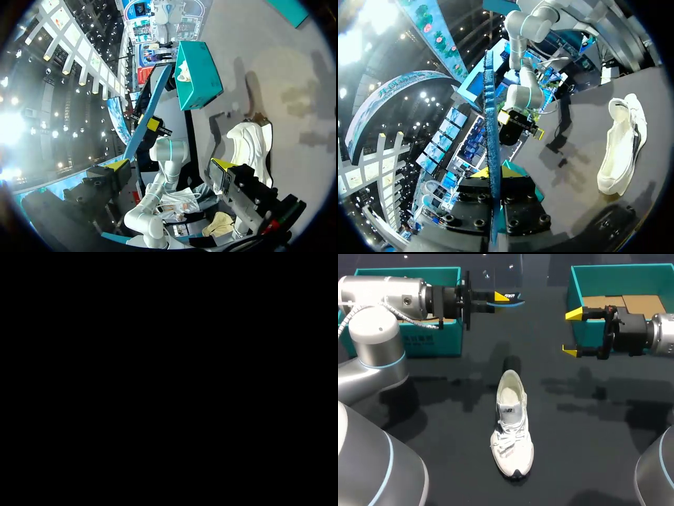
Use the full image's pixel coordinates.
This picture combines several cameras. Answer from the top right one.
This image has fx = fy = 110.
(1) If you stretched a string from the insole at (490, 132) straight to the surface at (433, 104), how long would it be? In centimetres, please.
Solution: 643.4cm.
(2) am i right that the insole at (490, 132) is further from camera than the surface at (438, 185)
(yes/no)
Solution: No.
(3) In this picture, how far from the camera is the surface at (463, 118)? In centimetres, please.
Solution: 638.1cm.
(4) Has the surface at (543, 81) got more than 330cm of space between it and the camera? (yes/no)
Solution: No.
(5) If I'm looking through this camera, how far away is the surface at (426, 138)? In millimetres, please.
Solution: 5988mm.
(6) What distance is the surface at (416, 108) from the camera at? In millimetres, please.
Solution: 4138mm.
